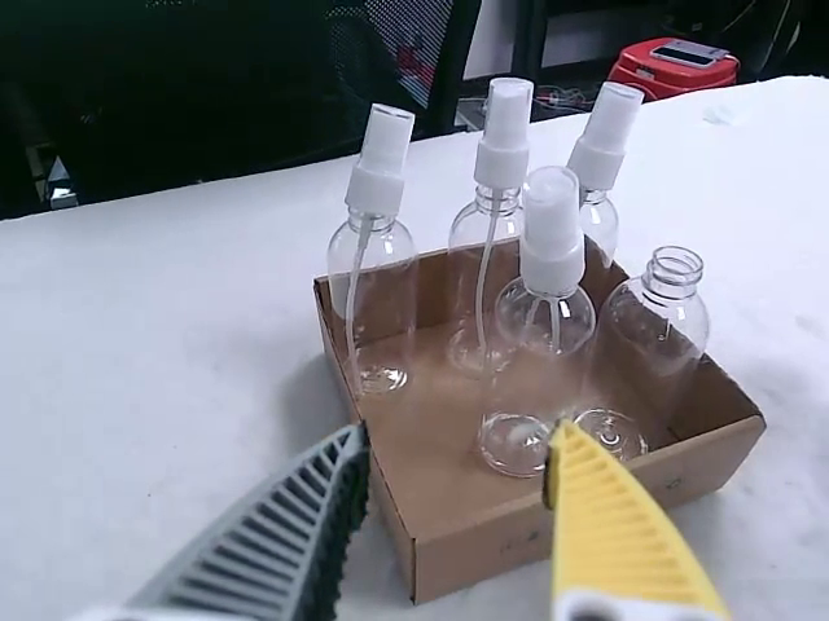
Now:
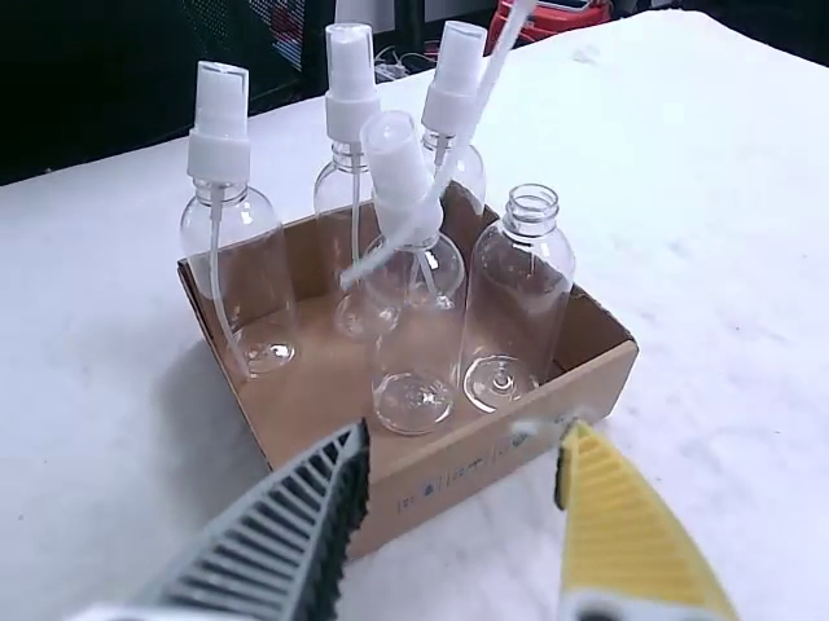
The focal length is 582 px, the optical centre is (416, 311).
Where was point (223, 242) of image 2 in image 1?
[364, 267]
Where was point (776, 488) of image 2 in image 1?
out of view
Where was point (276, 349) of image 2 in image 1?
[389, 373]
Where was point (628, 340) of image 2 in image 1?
[756, 416]
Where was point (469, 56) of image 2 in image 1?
[623, 116]
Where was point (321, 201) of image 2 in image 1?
[457, 238]
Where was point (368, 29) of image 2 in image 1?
[528, 84]
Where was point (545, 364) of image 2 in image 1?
[660, 428]
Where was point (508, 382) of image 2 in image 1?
[616, 438]
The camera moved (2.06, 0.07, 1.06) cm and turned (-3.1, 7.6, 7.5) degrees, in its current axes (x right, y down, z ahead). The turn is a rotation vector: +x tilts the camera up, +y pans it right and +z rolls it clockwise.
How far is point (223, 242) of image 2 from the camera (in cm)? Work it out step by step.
In image 1: (364, 267)
Lens distortion: small
Without the rotation = (364, 267) rotated by (3.1, -7.6, -7.5) degrees = (277, 246)
Parallax in x = 277 - 223 = 54 px
Pixels from centre = 277 - 416 = -139 px
Depth = (focal length · move right - pixels from centre · move ahead) / parallax = (582 · 2.06 - (-139) · 1.06) / 54 = (1198.92 - (-147.34)) / 54 = 1346.26 / 54 = 24.9 cm
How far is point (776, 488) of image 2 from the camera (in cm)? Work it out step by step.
In image 1: out of view, so can't triangulate
Depth by eye ≈ 26.8 cm
